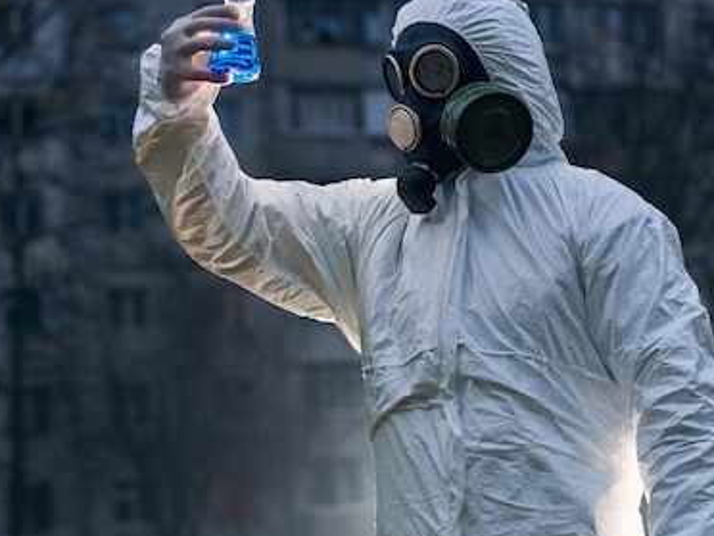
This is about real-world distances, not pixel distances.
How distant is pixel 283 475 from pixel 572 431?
1242 inches

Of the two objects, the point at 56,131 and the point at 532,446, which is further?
the point at 56,131

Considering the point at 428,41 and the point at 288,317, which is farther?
the point at 288,317

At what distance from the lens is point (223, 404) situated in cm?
3218

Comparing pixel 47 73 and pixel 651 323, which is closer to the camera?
pixel 651 323

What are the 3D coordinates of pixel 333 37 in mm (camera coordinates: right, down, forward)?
(-612, -5916, 36215)

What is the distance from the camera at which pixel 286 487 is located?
34.4 m

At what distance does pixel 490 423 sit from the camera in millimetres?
2884

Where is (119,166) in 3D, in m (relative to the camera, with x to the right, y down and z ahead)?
(-5.71, -2.45, 33.96)

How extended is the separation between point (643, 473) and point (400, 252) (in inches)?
31.4

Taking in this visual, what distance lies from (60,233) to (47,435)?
12.7m

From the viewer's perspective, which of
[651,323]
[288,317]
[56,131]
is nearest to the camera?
[651,323]

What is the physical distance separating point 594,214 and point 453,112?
0.37 meters

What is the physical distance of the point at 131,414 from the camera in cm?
3383

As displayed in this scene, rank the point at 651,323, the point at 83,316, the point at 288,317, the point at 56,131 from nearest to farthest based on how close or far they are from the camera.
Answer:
the point at 651,323 → the point at 56,131 → the point at 83,316 → the point at 288,317

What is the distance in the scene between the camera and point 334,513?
35534mm

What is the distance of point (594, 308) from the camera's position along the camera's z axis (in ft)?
9.64

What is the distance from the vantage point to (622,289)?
2884 mm

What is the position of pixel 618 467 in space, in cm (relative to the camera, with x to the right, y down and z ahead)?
(56, 43, 297)

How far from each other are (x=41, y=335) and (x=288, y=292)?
29171 millimetres

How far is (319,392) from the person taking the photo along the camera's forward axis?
35661 millimetres

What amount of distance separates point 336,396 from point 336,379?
475 millimetres

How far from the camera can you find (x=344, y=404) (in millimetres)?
35789
